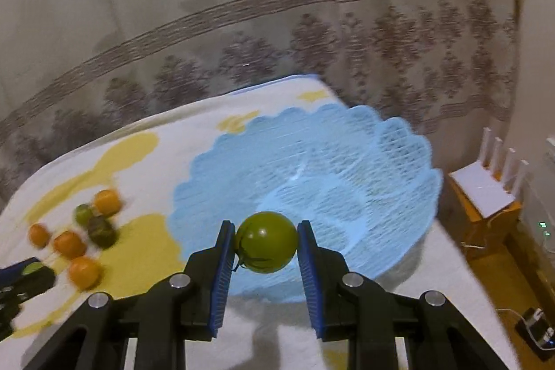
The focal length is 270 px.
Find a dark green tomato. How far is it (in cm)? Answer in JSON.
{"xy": [265, 239], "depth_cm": 11.3}
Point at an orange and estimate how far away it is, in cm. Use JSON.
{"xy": [85, 272], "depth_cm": 23.0}
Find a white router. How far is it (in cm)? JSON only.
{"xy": [489, 193], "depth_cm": 64.9}
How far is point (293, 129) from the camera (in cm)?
29.8
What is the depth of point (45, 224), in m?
0.353
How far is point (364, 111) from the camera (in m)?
0.260
